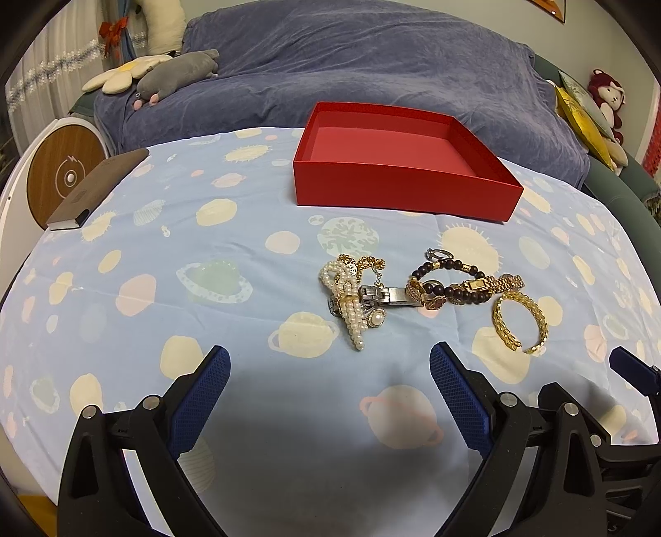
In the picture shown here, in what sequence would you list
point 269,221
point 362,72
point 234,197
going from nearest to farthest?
point 269,221 < point 234,197 < point 362,72

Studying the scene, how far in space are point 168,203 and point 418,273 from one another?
280mm

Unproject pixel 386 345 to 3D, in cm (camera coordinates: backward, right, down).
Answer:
(-15.9, 3.5, 4.4)

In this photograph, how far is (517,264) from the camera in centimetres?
20.8

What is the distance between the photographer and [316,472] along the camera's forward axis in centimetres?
10.9

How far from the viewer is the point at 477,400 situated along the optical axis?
0.068m

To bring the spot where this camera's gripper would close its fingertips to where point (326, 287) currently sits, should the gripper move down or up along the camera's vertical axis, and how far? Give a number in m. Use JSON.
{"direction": "up", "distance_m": 0.028}

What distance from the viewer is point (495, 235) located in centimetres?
23.2

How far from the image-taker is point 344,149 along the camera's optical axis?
32.9 centimetres

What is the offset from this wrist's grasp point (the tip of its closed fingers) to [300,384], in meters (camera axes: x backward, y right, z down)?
(-0.011, -0.018, 0.028)

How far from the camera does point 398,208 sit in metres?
0.243

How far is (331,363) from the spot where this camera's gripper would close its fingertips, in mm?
27

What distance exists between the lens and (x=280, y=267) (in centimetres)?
19.5

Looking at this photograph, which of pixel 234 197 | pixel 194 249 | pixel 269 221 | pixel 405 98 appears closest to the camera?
pixel 194 249

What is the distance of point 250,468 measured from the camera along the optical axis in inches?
4.24

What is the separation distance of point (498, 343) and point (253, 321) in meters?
0.179

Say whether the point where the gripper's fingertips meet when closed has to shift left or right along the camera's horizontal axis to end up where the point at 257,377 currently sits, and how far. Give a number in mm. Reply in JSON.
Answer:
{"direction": "left", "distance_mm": 45}

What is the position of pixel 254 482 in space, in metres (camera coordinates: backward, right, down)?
(-0.102, -0.042, 0.112)

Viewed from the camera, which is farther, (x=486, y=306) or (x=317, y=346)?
(x=486, y=306)

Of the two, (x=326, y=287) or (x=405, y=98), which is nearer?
(x=326, y=287)

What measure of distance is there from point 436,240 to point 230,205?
206 mm

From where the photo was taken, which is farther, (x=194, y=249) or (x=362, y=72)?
(x=362, y=72)

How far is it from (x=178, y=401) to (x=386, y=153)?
0.361 meters

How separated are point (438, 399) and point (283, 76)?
1110mm

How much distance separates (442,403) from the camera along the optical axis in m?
0.134

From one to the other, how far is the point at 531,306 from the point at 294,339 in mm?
204

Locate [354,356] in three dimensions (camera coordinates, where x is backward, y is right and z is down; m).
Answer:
(-0.154, 0.014, 0.049)
